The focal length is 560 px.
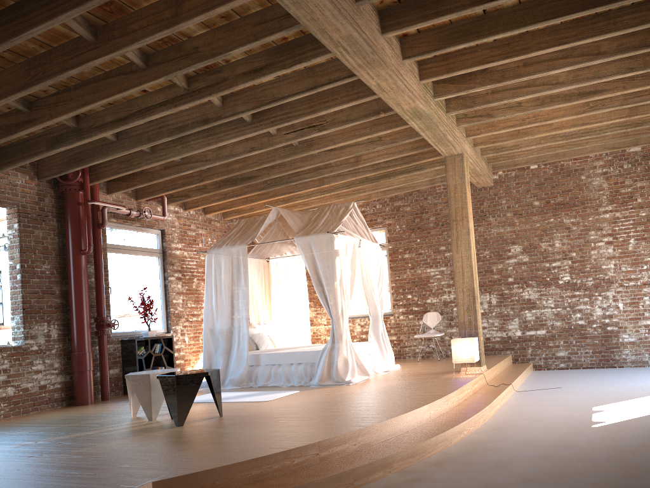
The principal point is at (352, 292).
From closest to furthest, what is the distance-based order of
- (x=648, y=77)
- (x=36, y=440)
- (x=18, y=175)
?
(x=36, y=440) → (x=648, y=77) → (x=18, y=175)

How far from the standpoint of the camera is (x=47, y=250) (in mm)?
7625

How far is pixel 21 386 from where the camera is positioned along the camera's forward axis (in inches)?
280

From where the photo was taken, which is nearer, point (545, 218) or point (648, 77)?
point (648, 77)

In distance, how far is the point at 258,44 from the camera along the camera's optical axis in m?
4.86

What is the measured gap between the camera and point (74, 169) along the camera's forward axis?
24.1 feet

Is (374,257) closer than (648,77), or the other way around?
(648,77)

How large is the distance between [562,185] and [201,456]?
821cm

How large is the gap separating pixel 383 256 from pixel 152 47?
684cm

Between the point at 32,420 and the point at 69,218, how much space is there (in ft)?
9.10

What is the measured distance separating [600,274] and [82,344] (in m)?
8.28

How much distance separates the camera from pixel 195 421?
5545 mm

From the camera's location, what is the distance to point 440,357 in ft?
35.3

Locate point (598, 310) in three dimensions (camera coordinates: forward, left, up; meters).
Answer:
(9.68, -4.24, -0.31)

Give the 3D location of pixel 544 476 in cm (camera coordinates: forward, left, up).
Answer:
(390, -134, -128)

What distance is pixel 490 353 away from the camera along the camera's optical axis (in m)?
10.4

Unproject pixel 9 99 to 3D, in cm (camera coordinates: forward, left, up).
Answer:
(526, 323, 181)

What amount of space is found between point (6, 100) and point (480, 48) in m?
4.67

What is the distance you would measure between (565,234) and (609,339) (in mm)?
1965

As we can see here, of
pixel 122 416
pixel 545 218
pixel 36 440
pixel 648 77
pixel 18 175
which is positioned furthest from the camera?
pixel 545 218

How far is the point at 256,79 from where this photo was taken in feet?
18.1

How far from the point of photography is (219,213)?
11.3 meters

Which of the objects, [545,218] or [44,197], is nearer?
[44,197]
